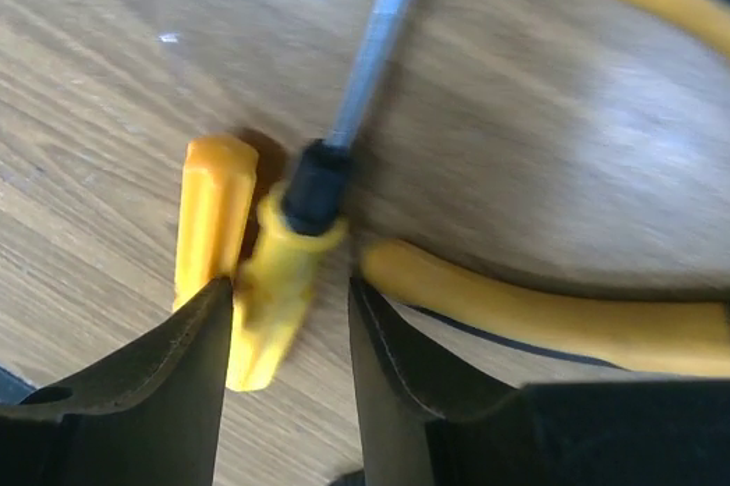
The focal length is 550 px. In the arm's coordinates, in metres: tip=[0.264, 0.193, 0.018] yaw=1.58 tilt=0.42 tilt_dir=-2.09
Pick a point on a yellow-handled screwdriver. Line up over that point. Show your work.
Yellow-handled screwdriver: at (300, 216)
Spot straight below the gripper: (289, 291)
Gap right in the picture ≈ 0.006 m
Gap up in the picture ≈ 0.032 m
Picture right, in the arm's axes = (cos(yaw), sin(yaw)) = (cos(1.58), sin(1.58)) = (-0.009, 1.000)
Picture up, in the arm's axes = (-sin(yaw), cos(yaw)) = (-1.000, -0.009)
Move = gap right * picture right + gap up * picture up = 0.006 * (-0.009, 1.000) + 0.032 * (-1.000, -0.009) = (-0.032, 0.006) m
Goal = tip + move = (0.264, 0.193) + (-0.032, 0.006) = (0.232, 0.199) m
Length of the move = sqrt((-0.032)^2 + 0.006^2) = 0.033 m
Lined up to begin with (within 0.02 m)? 0.033 >= 0.02, so no
